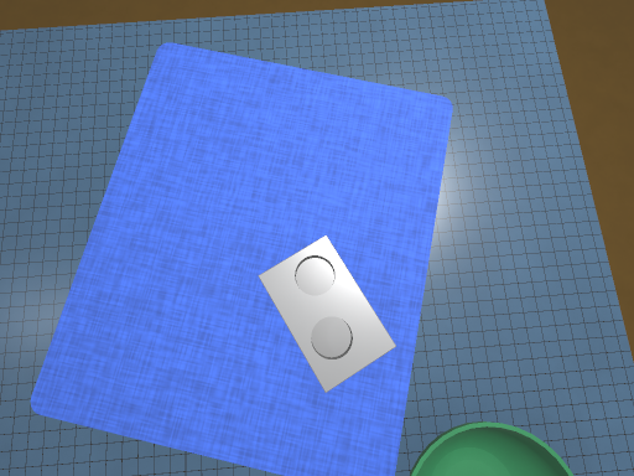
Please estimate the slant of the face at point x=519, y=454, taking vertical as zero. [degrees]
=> 42
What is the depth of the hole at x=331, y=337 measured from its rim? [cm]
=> 1.1
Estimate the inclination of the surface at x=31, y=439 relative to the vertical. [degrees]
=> 90
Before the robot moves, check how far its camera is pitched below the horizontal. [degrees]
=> 78
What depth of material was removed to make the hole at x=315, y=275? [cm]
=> 1.3
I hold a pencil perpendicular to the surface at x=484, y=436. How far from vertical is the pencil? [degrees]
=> 46
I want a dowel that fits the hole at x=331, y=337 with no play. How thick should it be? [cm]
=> 2.8
